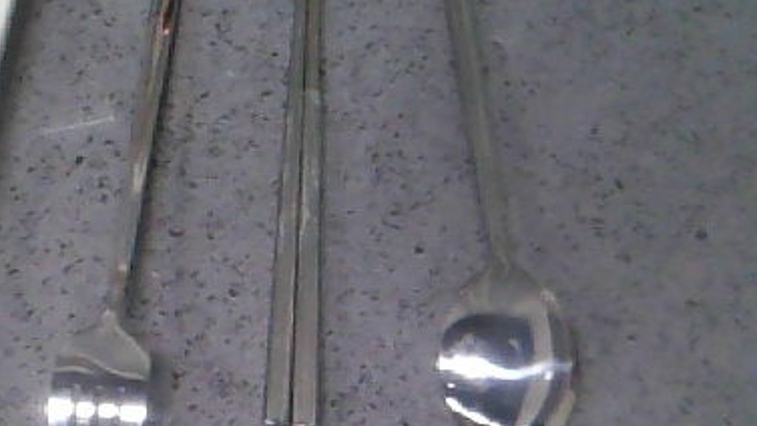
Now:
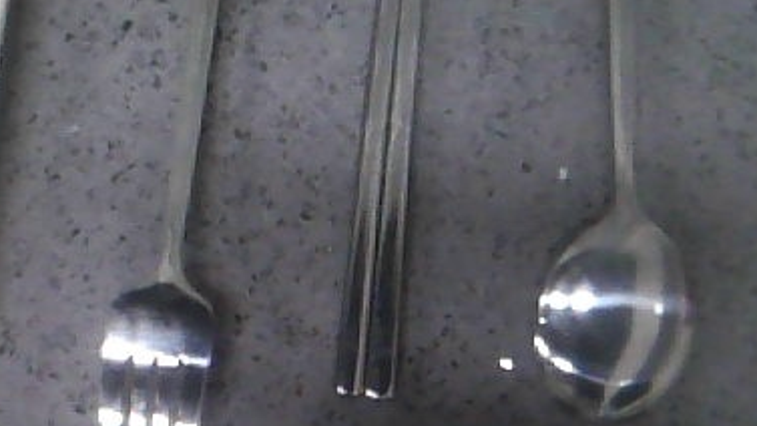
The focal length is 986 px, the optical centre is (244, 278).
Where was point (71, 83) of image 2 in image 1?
[31, 202]
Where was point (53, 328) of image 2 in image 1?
[6, 390]
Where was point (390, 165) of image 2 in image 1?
[302, 248]
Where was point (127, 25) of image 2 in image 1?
[79, 159]
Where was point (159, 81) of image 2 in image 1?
[105, 198]
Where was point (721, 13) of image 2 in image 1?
[563, 135]
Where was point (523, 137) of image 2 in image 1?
[413, 227]
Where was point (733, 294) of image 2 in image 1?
[612, 339]
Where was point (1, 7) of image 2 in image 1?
out of view
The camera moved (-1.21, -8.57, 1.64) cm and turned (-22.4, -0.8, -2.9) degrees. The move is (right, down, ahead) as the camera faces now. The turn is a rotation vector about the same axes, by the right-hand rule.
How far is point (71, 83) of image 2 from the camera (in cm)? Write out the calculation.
Match in image 1: (31, 202)
Lens distortion: small
With the camera's turn undone = (31, 202) rotated by (22.4, 0.8, 2.9) degrees = (36, -231)
Parallax in y = -231 - 83 = -314 px
Pixels from centre = -231 - 278 = -509 px
Depth = (focal length * move down - pixels from centre * move ahead) / parallax = (986 * (-8.57) - (-509) * 1.64) / (-314) = (-8450.02 - (-834.76)) / (-314) = -7615.26 / (-314) = 24.3 cm
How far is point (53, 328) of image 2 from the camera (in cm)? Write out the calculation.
Match in image 1: (6, 390)
Lens distortion: small
With the camera's turn undone = (6, 390) rotated by (22.4, 0.8, 2.9) degrees = (17, -15)
Parallax in y = -15 - 328 = -343 px
Pixels from centre = -15 - 278 = -293 px
Depth = (focal length * move down - pixels from centre * move ahead) / parallax = (986 * (-8.57) - (-293) * 1.64) / (-343) = (-8450.02 - (-480.52)) / (-343) = -7969.5 / (-343) = 23.2 cm
